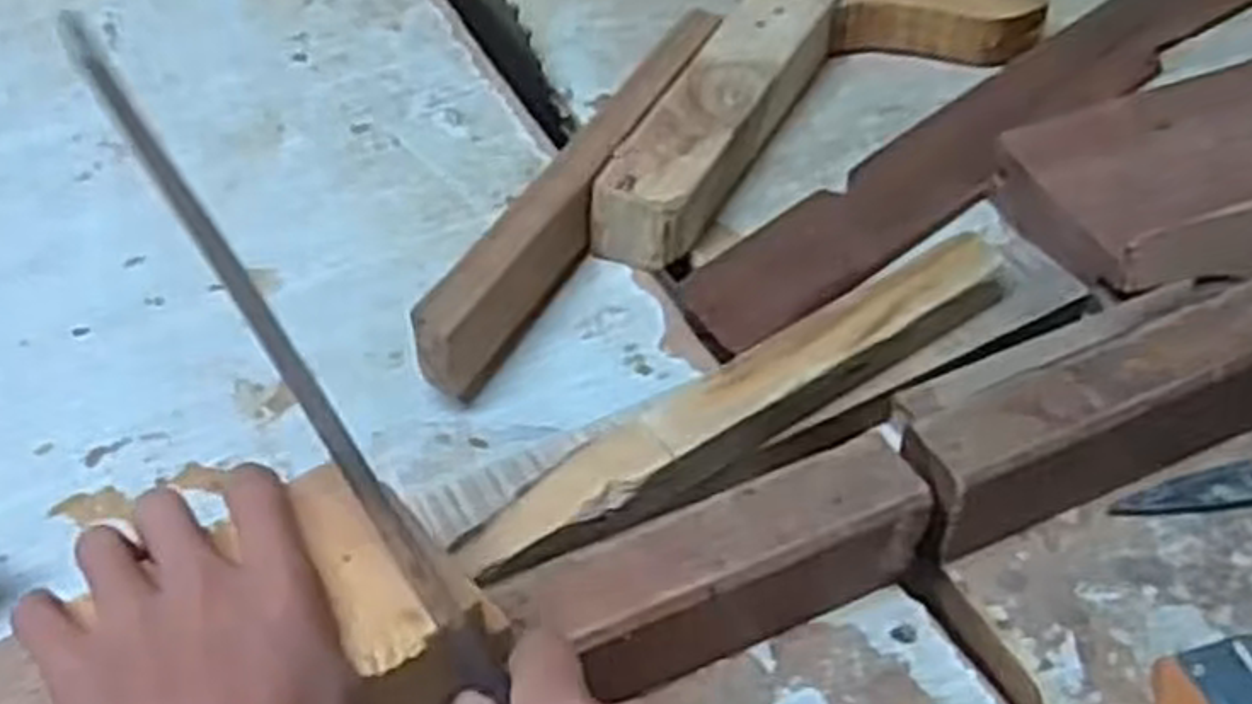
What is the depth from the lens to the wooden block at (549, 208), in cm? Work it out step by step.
Opposite edges: (718, 17), (423, 378)
Physical size parallel to the image plane ≈ 20.4 cm
Size in the image = √((718 − 423)² + (378 − 17)²) = 466 px
Focal length ≈ 1270 px
Depth = focal length × physical size ÷ size in the image = 1270 × 20.4 ÷ 466 = 55.6 cm
